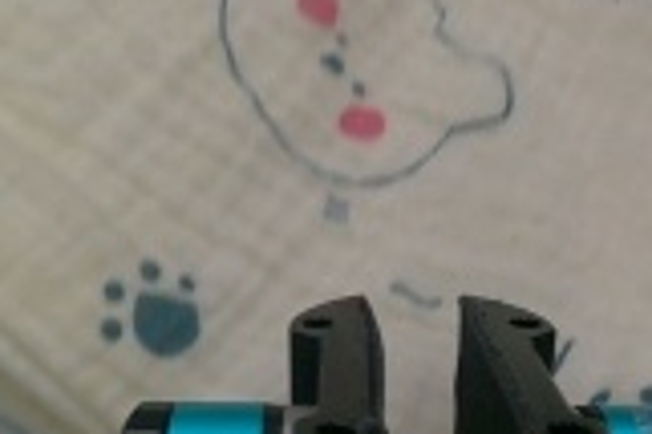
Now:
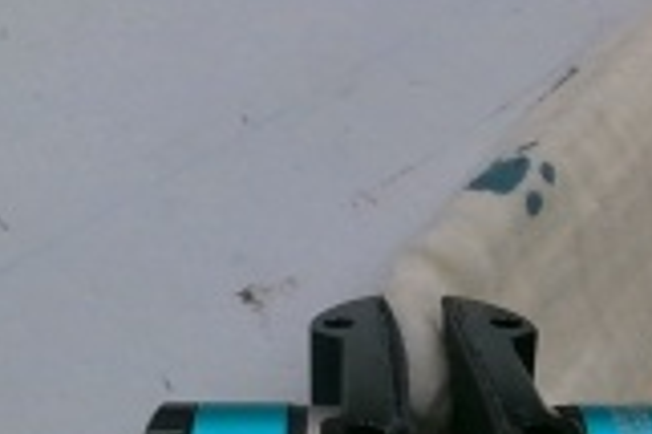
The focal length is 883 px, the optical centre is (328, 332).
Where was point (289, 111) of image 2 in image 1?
out of view
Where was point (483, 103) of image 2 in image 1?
out of view
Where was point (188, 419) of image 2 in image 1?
on the gripper
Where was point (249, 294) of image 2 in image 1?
out of view
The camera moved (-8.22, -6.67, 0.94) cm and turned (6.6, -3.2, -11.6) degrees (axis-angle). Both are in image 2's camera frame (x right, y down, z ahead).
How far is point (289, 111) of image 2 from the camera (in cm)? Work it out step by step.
Same point in image 1: out of view, so can't triangulate
Depth by eye: about 22.6 cm
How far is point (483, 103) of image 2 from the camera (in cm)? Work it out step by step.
Same point in image 1: out of view, so can't triangulate
Depth by eye: about 23.6 cm
